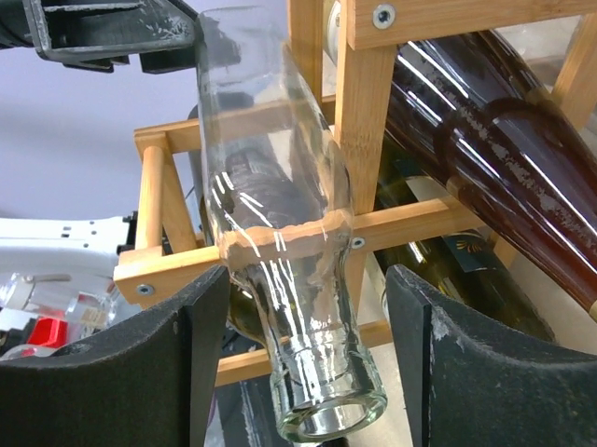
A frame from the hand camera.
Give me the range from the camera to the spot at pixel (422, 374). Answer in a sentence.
Relative to the camera, the spot at pixel (422, 374) sits at a depth of 10 centimetres.

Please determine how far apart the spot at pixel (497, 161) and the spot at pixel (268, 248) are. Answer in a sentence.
As the crow flies, the spot at pixel (497, 161) to the spot at pixel (268, 248) is 10 centimetres.

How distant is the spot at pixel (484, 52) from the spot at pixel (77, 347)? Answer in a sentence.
The distance from the spot at pixel (77, 347) to the spot at pixel (484, 52) is 19 centimetres.

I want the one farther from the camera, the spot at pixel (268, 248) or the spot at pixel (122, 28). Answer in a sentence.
Of the spot at pixel (268, 248) and the spot at pixel (122, 28), the one farther from the camera is the spot at pixel (122, 28).

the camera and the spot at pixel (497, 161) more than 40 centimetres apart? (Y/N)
N

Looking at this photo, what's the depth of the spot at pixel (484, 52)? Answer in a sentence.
Along the camera's viewing axis, the spot at pixel (484, 52) is 18 centimetres out.

